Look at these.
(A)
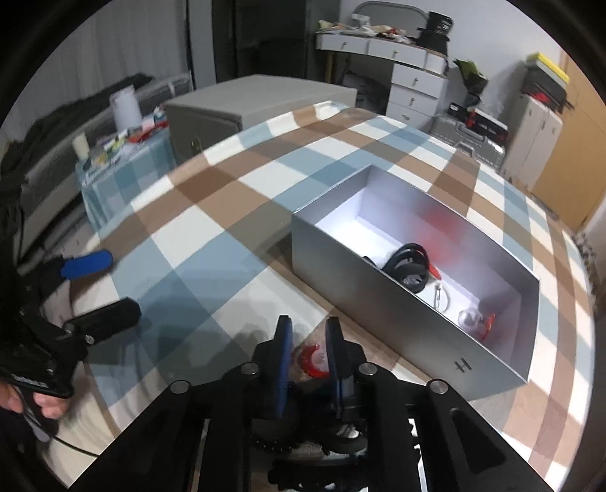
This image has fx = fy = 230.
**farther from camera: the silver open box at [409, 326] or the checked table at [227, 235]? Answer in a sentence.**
Depth comparison of the silver open box at [409, 326] and the checked table at [227, 235]: the farther is the checked table.

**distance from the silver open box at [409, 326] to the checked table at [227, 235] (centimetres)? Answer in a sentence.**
A string stretched from the silver open box at [409, 326] to the checked table at [227, 235] would measure 17.5cm.

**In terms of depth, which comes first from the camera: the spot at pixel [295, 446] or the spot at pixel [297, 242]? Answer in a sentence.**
Between the spot at pixel [295, 446] and the spot at pixel [297, 242], the lens is nearest to the spot at pixel [295, 446].

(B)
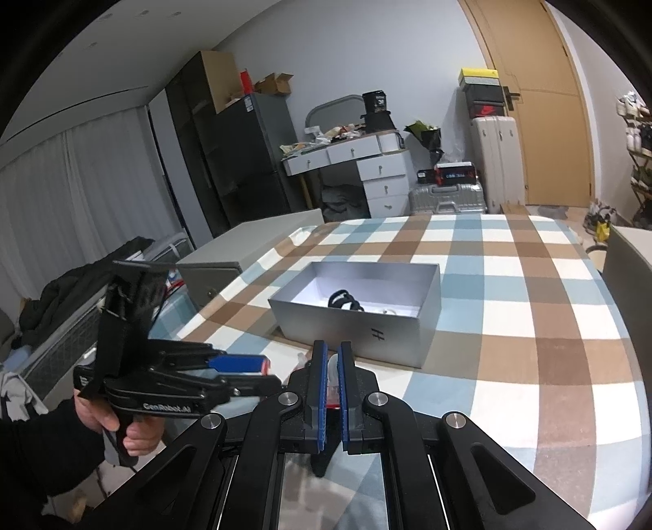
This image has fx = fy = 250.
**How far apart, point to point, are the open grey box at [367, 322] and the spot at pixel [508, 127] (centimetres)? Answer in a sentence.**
Measured point to point, the open grey box at [367, 322] and the spot at pixel [508, 127] are 163.8cm apart.

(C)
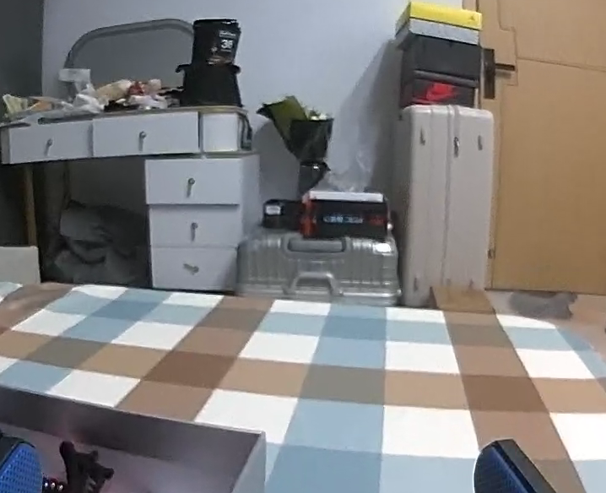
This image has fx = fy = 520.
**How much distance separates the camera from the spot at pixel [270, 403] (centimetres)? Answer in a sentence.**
Looking through the camera, the spot at pixel [270, 403] is about 36.5cm away.

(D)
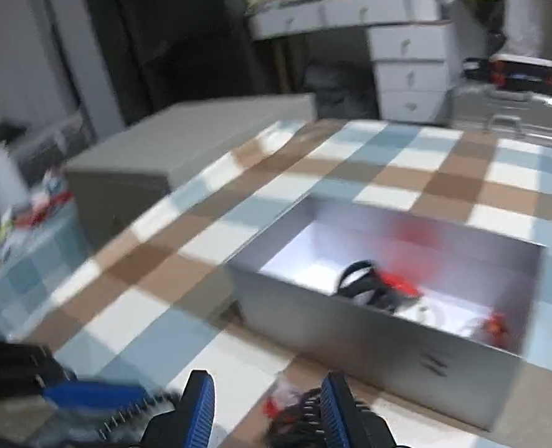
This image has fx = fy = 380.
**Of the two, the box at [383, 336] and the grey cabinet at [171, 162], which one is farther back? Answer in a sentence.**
From the camera's viewpoint, the farther of the box at [383, 336] and the grey cabinet at [171, 162] is the grey cabinet.

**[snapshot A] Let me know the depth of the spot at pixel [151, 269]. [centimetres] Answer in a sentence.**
From where the picture was taken, the spot at pixel [151, 269] is about 18.5cm away.

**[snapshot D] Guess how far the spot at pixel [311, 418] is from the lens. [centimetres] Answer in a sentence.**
The spot at pixel [311, 418] lies at roughly 16.4cm from the camera.

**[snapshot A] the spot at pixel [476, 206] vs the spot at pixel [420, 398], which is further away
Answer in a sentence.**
Between the spot at pixel [420, 398] and the spot at pixel [476, 206], the one that lies farther from the camera is the spot at pixel [476, 206].

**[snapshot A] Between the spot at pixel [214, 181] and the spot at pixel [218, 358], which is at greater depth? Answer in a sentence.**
Of the spot at pixel [214, 181] and the spot at pixel [218, 358], the one with the larger depth is the spot at pixel [214, 181].

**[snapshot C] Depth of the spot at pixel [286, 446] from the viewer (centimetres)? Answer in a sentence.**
From the lens, the spot at pixel [286, 446] is about 30.9cm away.

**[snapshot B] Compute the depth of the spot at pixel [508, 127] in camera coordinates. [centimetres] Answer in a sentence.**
The camera sees the spot at pixel [508, 127] at a depth of 102.4cm.

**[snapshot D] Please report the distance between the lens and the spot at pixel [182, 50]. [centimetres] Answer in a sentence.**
In camera coordinates, the spot at pixel [182, 50] has a depth of 211.1cm.

